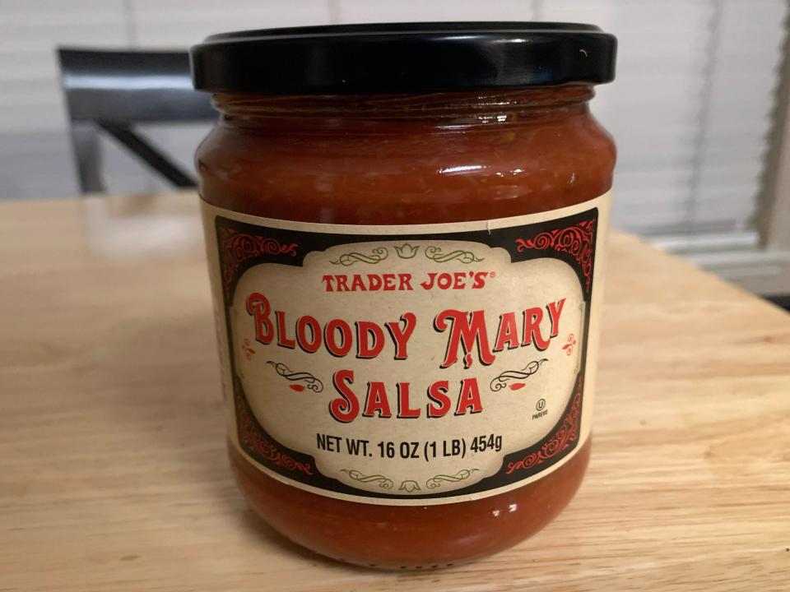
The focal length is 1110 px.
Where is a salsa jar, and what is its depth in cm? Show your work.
Pixel: (409, 278)
Edges: (405, 27), (409, 566)
Size in the image = √((409 - 405)² + (566 - 27)²) = 539 px
Physical size ≈ 11.5 cm
Depth = focal length · physical size / size in the image = 1110 · 11.5 / 539 = 23.7 cm
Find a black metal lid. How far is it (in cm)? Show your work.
Pixel: (404, 58)
Edges: (193, 62), (615, 52)
Size in the image = √((615 - 193)² + (62 - 52)²) = 422 px
Physical size ≈ 8.4 cm
Depth = focal length · physical size / size in the image = 1110 · 8.4 / 422 = 22.1 cm
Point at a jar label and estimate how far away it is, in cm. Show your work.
Pixel: (410, 351)
Edges: (222, 354), (594, 348)
Size in the image = √((594 - 222)² + (354 - 348)²) = 372 px
Physical size ≈ 8.1 cm
Depth = focal length · physical size / size in the image = 1110 · 8.1 / 372 = 24.2 cm
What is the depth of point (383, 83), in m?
0.217
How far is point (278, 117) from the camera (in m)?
0.235
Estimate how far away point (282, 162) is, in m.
0.233
